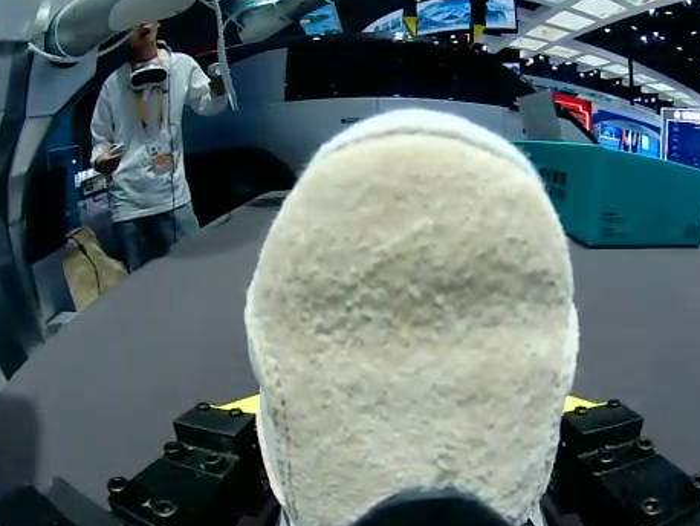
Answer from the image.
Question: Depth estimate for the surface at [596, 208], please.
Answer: Roughly 327mm

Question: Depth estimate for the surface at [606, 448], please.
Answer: Roughly 52mm

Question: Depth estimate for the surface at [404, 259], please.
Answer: Roughly 55mm

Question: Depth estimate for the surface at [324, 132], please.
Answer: Roughly 2438mm

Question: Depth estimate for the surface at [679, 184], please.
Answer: Roughly 285mm

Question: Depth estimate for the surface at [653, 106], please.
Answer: Roughly 3682mm

